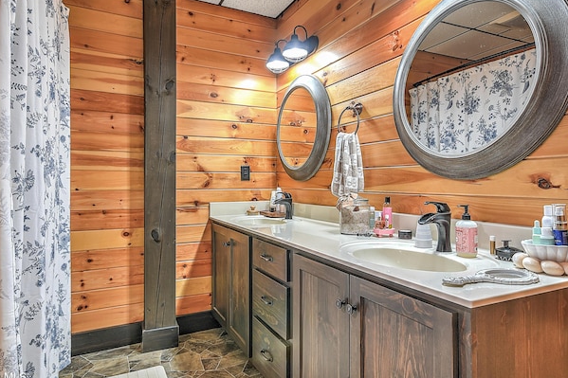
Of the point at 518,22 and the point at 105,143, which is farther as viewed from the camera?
the point at 105,143

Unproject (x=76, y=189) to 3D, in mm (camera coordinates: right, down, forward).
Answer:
(-1358, 6, 2314)

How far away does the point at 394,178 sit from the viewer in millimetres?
1847

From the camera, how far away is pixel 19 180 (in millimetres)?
1357

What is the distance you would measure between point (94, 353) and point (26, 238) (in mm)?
1190

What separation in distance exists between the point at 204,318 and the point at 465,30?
244 cm

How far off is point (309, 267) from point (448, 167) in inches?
28.8

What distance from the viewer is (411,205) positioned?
1754 mm

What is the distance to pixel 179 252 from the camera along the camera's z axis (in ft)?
8.63

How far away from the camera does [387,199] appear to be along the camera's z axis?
1807 millimetres

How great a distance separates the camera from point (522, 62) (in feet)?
4.20

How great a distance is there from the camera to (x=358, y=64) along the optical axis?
2095 millimetres

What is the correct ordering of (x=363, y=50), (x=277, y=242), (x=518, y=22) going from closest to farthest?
(x=518, y=22), (x=277, y=242), (x=363, y=50)

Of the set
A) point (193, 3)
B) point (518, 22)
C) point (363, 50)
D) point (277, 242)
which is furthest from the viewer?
point (193, 3)

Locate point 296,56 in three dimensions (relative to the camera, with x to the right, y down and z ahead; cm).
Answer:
(9, -92, 248)

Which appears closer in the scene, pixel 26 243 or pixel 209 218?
pixel 26 243

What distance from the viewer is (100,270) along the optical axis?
7.79ft

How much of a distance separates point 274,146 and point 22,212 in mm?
1922

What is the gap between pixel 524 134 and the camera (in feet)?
4.12

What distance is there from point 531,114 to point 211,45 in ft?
7.35

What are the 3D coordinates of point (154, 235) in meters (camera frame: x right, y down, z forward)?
(-0.88, 0.32, 2.40)

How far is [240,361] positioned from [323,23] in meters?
2.27

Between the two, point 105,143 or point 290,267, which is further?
point 105,143
